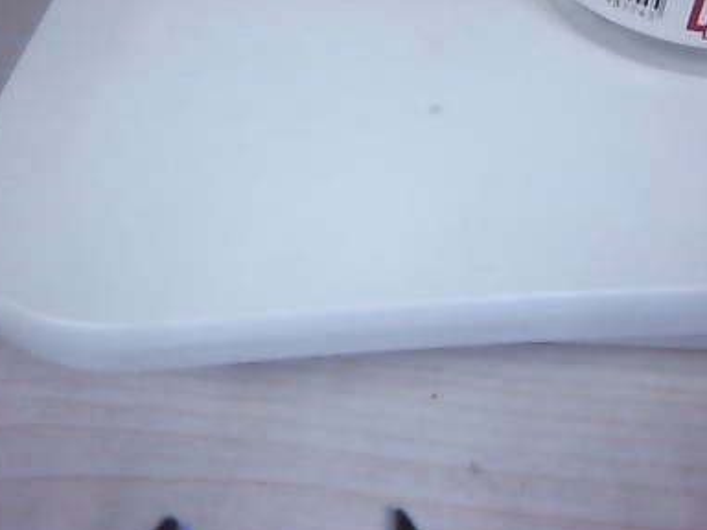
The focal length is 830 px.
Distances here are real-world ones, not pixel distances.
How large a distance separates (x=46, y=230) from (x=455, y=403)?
0.351ft

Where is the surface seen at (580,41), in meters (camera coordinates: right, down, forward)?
(0.065, -0.064, 0.233)

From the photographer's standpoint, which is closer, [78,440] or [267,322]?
[267,322]

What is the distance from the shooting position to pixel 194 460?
204 mm

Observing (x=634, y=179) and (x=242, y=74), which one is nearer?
(x=634, y=179)

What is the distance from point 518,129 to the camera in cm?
21.3

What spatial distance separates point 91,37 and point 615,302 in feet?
0.548

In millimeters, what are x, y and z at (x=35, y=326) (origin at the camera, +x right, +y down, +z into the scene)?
(-68, 13, 184)

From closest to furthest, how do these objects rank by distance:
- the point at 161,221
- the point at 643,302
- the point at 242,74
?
the point at 643,302
the point at 161,221
the point at 242,74

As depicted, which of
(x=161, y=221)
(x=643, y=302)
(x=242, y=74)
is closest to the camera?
(x=643, y=302)

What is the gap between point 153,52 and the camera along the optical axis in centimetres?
23.9

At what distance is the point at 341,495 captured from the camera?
0.197 m

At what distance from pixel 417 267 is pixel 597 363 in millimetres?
60

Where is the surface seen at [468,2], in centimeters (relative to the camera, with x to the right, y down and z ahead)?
(3.5, -8.0, 24.8)

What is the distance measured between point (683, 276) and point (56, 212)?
146 mm

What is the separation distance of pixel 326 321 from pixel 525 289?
0.044 meters

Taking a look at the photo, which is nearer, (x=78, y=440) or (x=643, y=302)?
(x=643, y=302)

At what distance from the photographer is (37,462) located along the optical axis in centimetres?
20.6

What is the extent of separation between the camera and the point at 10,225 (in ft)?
0.659

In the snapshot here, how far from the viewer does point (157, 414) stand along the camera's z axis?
0.695ft

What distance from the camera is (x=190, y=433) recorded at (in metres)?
0.208

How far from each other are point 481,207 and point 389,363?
0.048m

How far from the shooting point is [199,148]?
0.703 ft
